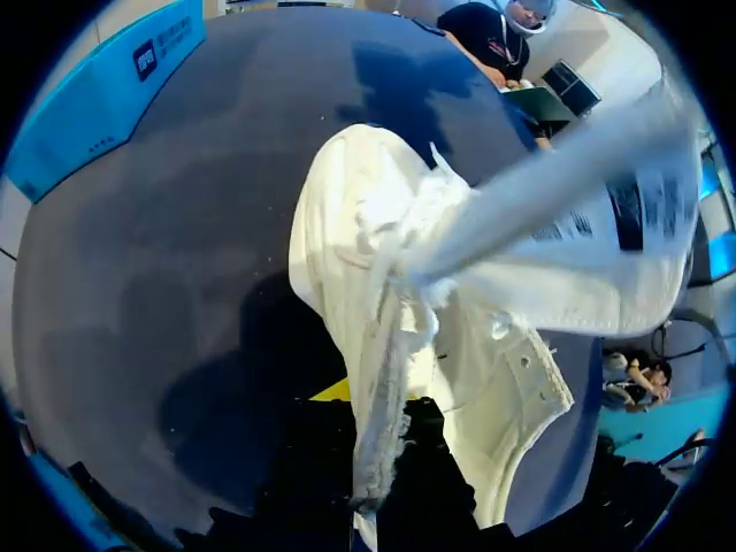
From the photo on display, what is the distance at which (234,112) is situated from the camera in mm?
181

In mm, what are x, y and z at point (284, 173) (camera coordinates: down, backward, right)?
(-89, -177, -66)

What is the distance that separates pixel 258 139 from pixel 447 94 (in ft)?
0.947

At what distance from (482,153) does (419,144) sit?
0.312 feet

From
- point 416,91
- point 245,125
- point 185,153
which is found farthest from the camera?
point 416,91

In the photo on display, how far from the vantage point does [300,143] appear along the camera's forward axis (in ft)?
0.617

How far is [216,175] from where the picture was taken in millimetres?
162

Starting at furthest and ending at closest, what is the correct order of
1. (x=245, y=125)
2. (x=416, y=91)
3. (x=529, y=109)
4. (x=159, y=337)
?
(x=529, y=109)
(x=416, y=91)
(x=245, y=125)
(x=159, y=337)

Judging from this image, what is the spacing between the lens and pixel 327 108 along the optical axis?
0.207 m

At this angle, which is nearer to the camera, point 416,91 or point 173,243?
point 173,243

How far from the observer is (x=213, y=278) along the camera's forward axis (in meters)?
0.145

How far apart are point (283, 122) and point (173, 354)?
22.3 centimetres

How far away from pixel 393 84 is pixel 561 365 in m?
0.418

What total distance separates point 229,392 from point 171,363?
4.8 cm

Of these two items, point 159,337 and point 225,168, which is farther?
point 225,168

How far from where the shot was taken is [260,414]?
5.19 inches

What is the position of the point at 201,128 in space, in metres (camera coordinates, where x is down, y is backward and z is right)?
(-0.157, -0.168, -0.167)

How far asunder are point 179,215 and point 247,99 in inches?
6.14

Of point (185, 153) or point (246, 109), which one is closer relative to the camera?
point (185, 153)

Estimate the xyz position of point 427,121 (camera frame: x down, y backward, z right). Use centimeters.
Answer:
(-19.2, -23.8, 7.4)

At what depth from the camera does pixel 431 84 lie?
0.273m

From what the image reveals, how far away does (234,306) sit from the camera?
14.5 centimetres

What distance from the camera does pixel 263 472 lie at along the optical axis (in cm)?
12.0
